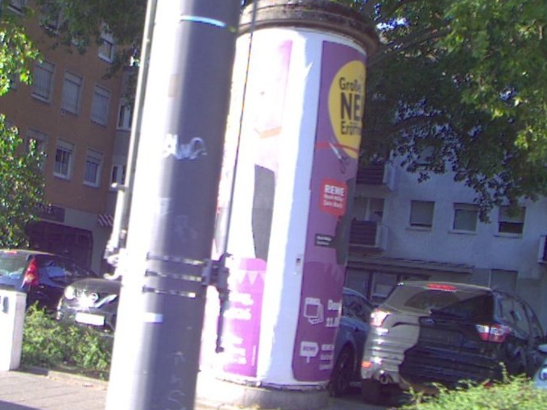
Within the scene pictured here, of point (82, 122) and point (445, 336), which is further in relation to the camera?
point (82, 122)

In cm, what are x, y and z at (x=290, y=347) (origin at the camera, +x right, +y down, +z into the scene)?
(17, 140, 814)

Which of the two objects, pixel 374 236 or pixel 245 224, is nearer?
pixel 245 224

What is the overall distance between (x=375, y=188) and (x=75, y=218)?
46.9ft

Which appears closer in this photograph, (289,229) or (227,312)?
(227,312)

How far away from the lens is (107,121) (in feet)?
119

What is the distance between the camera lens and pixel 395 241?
1538 inches

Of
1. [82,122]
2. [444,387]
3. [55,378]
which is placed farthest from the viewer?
[82,122]

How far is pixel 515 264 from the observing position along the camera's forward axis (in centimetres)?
3681

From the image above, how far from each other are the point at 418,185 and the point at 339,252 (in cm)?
3109

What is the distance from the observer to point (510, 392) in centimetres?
798

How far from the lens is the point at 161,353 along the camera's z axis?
357 centimetres

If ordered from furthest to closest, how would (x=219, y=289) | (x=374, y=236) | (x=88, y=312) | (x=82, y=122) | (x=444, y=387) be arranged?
(x=374, y=236), (x=82, y=122), (x=88, y=312), (x=444, y=387), (x=219, y=289)

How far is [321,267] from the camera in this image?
8305 mm

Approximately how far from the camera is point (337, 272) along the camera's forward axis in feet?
27.8

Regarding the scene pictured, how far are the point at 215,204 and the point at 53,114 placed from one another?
3057 cm

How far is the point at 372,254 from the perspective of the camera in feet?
129

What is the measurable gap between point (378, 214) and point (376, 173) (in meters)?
6.57

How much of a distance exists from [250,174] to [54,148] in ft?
86.3

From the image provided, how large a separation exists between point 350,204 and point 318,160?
2.20 ft

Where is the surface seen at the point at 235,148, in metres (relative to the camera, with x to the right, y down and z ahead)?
(-0.18, -0.25, 3.75)

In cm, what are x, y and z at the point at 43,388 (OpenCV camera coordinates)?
(-243, 186, 804)

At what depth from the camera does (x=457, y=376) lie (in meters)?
9.40
